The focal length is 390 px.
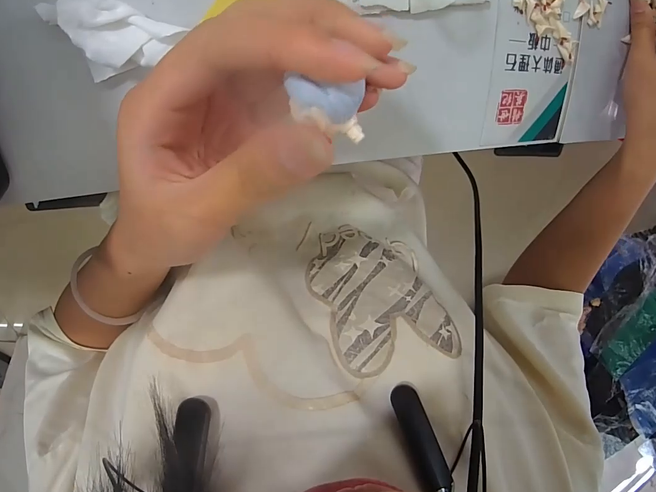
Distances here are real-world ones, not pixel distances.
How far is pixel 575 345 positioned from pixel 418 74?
0.834ft

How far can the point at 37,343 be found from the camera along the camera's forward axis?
0.252 m

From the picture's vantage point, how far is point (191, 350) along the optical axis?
197mm

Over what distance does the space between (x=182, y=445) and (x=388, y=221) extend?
229 millimetres

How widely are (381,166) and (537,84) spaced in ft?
0.567

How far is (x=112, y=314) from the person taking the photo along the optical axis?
215mm

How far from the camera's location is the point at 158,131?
0.337 ft

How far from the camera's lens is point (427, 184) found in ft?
4.797

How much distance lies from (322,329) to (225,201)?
0.130 meters

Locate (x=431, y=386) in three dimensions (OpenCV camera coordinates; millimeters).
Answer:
(60, 80, 203)

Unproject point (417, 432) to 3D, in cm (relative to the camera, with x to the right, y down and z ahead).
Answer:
(5.0, 9.9, 18.4)

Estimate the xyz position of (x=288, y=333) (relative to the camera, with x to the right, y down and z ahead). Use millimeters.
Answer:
(-21, 49, 213)

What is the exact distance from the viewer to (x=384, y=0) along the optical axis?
14.1 centimetres

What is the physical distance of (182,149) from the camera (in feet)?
0.384

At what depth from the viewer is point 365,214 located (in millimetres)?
314

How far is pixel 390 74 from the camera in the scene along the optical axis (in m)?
0.105
